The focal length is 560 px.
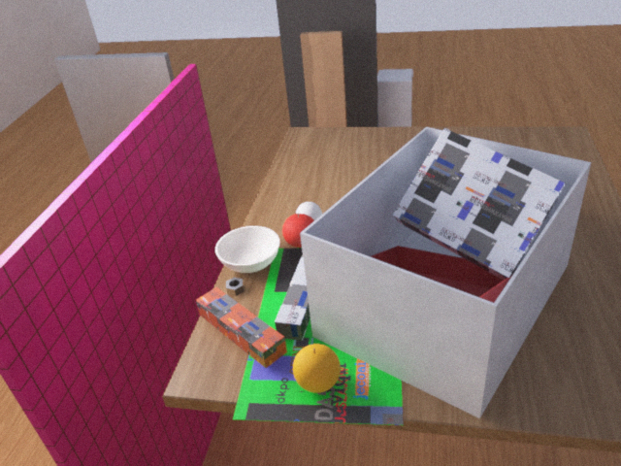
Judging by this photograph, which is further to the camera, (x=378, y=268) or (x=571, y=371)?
(x=571, y=371)

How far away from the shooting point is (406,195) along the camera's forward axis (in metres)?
0.965

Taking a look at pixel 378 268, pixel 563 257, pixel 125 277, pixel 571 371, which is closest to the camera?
pixel 378 268

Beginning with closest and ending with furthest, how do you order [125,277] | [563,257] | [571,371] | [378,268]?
[378,268] → [571,371] → [563,257] → [125,277]

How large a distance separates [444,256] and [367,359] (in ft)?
0.816

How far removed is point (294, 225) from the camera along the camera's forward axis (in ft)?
3.699

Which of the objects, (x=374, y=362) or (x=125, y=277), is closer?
(x=374, y=362)

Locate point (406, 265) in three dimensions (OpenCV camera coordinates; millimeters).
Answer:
(182, 62, 1065)

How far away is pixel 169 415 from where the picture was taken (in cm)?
150.3

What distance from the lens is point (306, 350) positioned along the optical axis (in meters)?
0.849

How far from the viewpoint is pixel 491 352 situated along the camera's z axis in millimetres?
733

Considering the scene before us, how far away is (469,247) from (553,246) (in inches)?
4.99

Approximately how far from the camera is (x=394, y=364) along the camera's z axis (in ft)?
2.822

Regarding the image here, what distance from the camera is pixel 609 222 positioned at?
1147 mm

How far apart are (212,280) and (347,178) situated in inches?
25.11

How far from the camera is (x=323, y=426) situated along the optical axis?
1.826m

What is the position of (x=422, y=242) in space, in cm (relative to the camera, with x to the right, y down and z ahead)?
(22.9, 1.9, 114.2)

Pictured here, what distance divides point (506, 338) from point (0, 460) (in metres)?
1.762

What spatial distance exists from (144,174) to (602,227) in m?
1.011

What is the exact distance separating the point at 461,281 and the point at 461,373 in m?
0.256

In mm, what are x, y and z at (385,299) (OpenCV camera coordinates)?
(107, 94, 793)

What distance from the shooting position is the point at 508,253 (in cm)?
89.3
